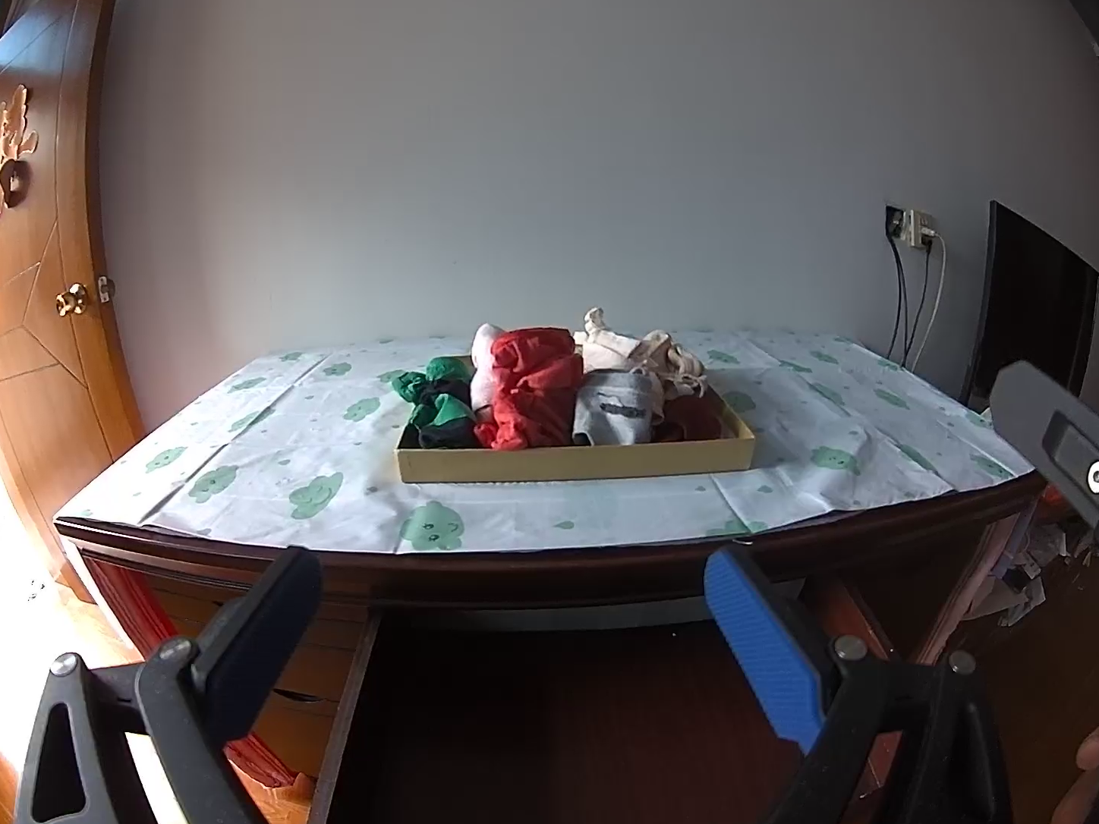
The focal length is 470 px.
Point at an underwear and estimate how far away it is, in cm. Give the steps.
Location: (533, 391)
Opposite edges: (491, 383), (576, 396)
Size in the image = √((576 - 491)² + (396 - 383)²) = 86 px
Actual size ≈ 7.4 cm
Distance from the camera = focal length · actual size / size in the image = 470 · 7.4 / 86 = 40.4 cm
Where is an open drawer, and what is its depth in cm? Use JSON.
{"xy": [527, 732], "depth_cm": 30.7}
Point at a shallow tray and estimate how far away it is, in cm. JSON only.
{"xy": [572, 461], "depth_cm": 36.9}
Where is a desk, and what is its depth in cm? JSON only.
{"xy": [600, 567], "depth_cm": 28.9}
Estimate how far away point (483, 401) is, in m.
0.42
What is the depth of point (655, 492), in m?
0.35
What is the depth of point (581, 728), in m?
0.31
